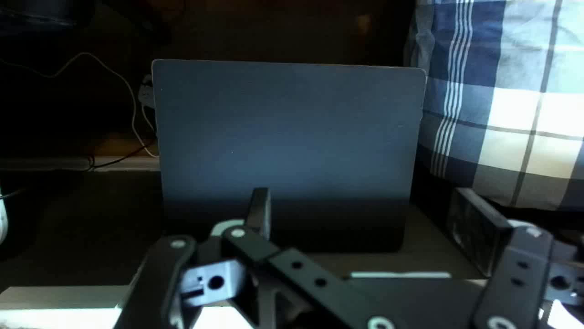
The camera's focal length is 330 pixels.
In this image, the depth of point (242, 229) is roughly 117mm.
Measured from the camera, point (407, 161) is 638mm away.
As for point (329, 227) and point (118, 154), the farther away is point (118, 154).
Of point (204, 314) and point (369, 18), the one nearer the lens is point (204, 314).
